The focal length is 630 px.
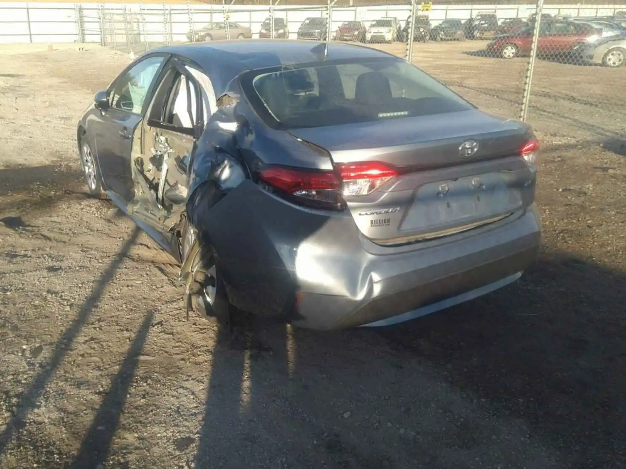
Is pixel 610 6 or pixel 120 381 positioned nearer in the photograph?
pixel 120 381

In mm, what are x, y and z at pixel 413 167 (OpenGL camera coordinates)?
(485, 325, -3079)

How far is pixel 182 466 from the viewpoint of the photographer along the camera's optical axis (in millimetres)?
2687

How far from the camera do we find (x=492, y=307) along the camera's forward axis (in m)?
4.12

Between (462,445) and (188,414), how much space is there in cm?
127

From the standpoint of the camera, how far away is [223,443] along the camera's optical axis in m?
2.83

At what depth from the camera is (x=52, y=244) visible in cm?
510

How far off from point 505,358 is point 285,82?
2010 mm

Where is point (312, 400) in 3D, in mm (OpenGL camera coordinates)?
(-3, -822, -3159)

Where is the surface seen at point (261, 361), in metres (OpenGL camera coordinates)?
(-0.29, -0.70, -3.48)

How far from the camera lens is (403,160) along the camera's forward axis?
9.98 feet

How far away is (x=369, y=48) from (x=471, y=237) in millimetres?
2040

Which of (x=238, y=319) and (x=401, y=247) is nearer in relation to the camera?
(x=401, y=247)

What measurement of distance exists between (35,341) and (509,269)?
9.00ft

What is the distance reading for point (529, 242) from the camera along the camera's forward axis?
11.8ft

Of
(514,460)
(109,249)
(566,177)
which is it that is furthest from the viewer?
(566,177)

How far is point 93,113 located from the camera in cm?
570

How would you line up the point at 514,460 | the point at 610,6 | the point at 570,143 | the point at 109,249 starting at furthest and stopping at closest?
the point at 610,6, the point at 570,143, the point at 109,249, the point at 514,460

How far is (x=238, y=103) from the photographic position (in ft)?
11.8

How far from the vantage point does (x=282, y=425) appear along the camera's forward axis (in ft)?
9.72

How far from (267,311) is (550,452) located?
1.43 m

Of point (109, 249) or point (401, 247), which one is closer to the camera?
point (401, 247)

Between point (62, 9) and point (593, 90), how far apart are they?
93.3 feet
